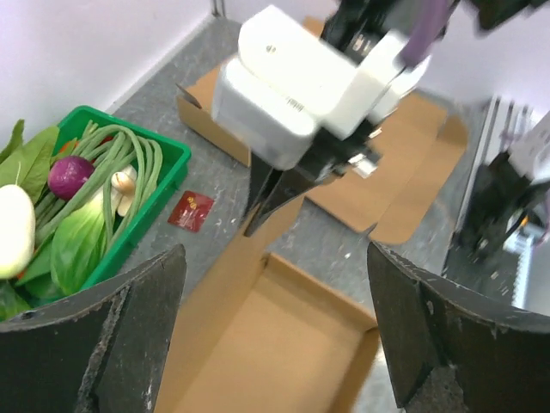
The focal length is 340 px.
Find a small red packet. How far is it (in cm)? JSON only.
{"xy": [193, 206], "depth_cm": 59.7}
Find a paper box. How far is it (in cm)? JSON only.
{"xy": [268, 342], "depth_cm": 49.0}
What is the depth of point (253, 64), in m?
0.117
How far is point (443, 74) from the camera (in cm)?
77.5
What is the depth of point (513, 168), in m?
0.503
